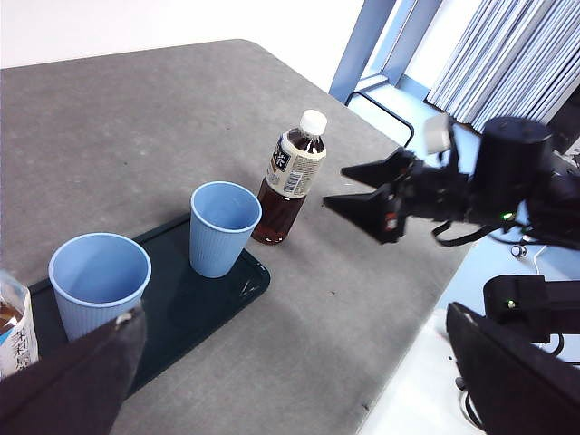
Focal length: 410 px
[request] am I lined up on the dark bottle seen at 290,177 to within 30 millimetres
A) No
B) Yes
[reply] A) No
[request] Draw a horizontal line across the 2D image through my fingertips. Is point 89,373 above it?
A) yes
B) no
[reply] B) no
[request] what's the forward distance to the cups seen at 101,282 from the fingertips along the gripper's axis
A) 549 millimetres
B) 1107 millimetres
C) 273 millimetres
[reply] C) 273 millimetres
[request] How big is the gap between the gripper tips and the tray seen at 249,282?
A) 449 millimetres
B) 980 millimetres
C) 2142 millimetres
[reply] A) 449 millimetres
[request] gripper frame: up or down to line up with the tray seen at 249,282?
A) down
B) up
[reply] A) down
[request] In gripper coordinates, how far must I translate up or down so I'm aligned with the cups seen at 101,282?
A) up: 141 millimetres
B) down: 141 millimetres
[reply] B) down: 141 millimetres
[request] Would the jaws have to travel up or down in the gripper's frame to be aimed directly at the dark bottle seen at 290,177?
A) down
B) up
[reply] A) down
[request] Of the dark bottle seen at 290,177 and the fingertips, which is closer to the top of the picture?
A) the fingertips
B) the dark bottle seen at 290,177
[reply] B) the dark bottle seen at 290,177
